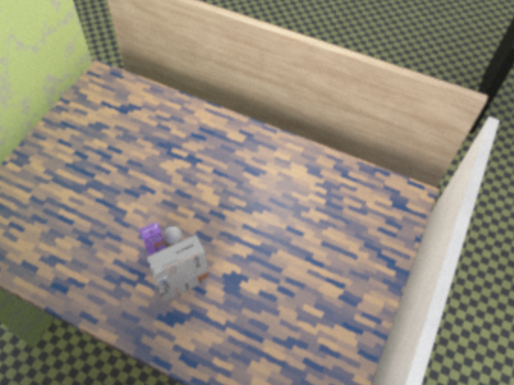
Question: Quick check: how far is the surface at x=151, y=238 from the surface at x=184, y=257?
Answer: Approx. 10.8 centimeters

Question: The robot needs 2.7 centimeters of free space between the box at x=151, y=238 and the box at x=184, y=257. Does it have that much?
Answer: Yes

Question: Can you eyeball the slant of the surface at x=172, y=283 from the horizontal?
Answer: Approx. 90°

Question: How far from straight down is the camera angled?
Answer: Approx. 32°

